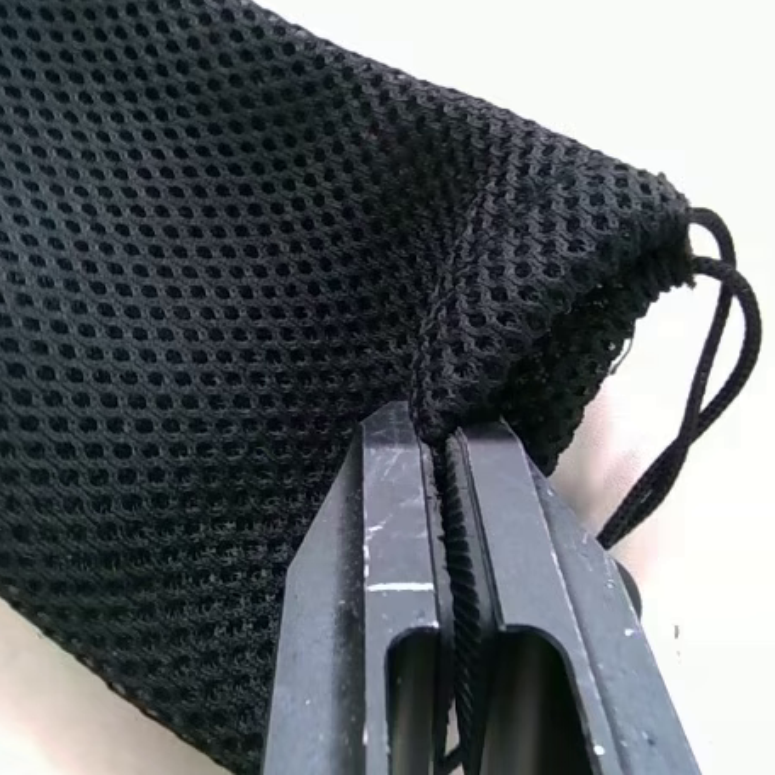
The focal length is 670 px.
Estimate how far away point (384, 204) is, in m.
0.111
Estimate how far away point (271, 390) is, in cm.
10.2
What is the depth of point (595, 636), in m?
0.057
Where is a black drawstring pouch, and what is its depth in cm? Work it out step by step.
Position in the image: (145, 235)
Opposite edges: (67, 649), (335, 48)
Apparent size = √((335 - 67)² + (649 - 48)²) = 658 px
Actual size ≈ 10.0 cm
Distance = focal length · actual size / apparent size = 670 · 10.0 / 658 = 10.2 cm
